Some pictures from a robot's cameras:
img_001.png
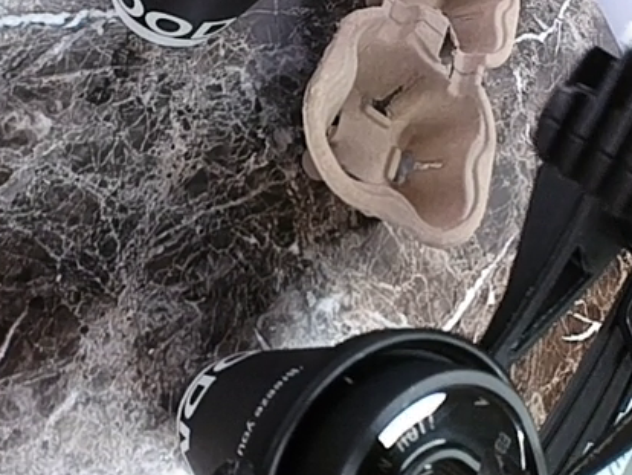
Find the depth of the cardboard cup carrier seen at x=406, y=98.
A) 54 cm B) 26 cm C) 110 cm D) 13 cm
B
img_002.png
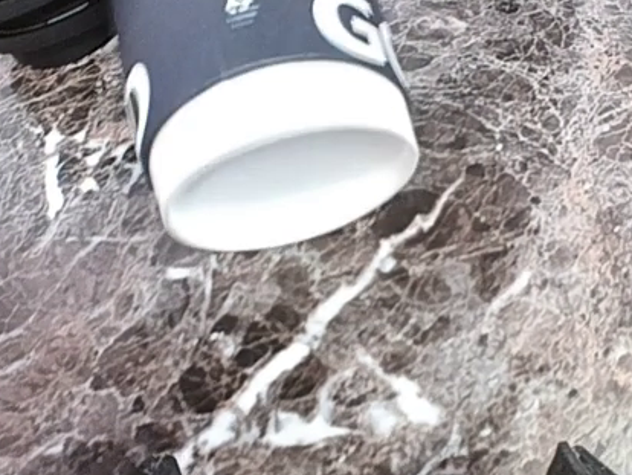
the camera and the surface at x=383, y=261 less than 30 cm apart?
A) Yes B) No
A
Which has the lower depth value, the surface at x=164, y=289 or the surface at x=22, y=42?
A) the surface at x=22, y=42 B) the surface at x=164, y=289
B
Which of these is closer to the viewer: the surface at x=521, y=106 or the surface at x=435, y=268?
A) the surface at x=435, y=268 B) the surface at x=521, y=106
A
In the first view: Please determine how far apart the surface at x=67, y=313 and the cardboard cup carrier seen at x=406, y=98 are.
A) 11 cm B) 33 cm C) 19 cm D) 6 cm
C
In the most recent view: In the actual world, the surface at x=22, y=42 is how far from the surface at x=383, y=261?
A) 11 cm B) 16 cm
B
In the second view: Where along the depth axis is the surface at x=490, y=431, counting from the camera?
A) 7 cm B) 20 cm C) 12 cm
C
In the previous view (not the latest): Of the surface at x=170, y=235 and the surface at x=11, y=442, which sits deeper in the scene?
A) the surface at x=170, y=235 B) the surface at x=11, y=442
A
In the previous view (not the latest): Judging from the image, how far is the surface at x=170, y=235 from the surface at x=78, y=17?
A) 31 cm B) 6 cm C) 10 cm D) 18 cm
C
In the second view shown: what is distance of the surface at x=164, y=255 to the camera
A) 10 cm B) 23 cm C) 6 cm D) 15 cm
D
